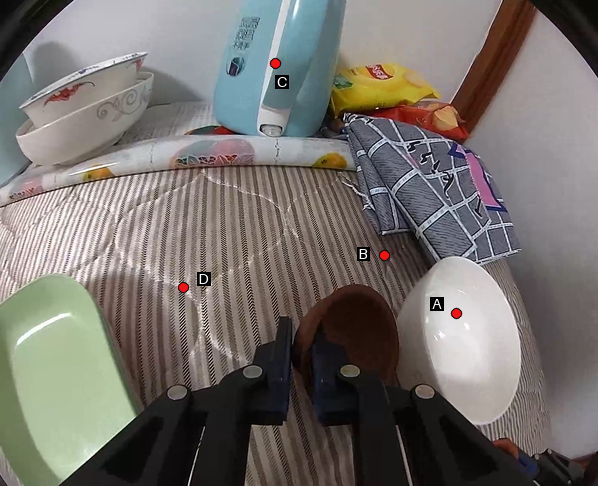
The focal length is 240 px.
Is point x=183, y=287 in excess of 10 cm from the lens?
yes

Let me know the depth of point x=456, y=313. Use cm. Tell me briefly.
16.3 cm, roughly.

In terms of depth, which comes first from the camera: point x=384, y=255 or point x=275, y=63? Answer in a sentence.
Point x=275, y=63 is closer.

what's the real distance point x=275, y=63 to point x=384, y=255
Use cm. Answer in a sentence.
The distance is about 19.4 cm.

